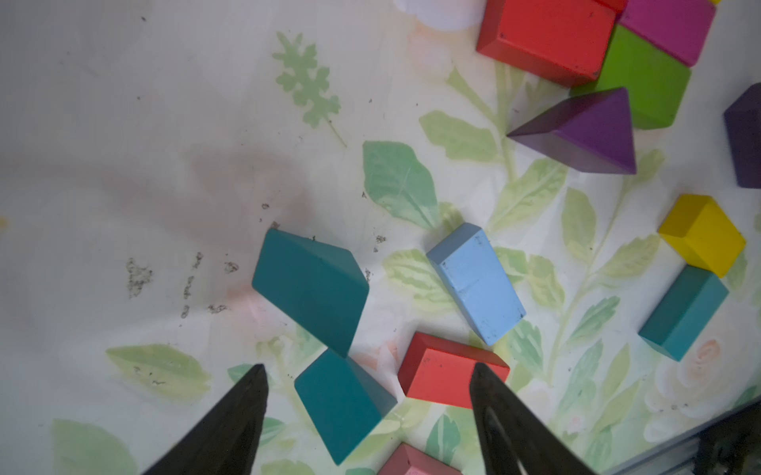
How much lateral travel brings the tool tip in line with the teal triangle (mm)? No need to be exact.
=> 26 mm left
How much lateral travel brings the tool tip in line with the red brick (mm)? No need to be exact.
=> 40 mm right
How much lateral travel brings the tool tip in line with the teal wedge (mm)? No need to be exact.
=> 15 mm left
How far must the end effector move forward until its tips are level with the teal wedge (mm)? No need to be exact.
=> 19 mm
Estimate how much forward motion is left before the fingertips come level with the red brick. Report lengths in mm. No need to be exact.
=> 35 mm
